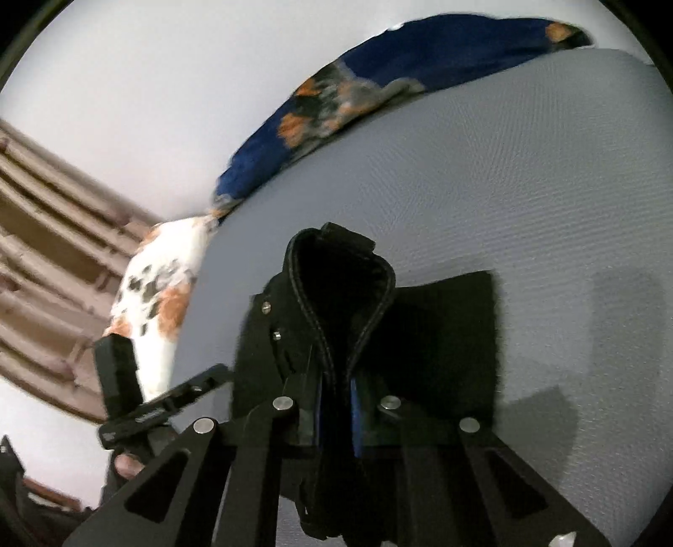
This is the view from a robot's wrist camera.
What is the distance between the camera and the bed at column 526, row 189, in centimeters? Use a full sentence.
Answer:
The distance between the lens and the bed at column 526, row 189 is 17.1 cm.
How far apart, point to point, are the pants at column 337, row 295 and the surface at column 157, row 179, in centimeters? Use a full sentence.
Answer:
distance from the pants at column 337, row 295 to the surface at column 157, row 179 is roughly 99.3 cm
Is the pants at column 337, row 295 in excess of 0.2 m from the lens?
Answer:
nope
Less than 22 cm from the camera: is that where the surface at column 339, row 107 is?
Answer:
nope
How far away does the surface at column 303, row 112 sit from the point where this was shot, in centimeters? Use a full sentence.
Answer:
Measured from the camera, the surface at column 303, row 112 is 41.5 cm away.
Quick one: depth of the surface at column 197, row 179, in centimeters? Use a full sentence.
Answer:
The estimated depth of the surface at column 197, row 179 from the camera is 74.7 cm.
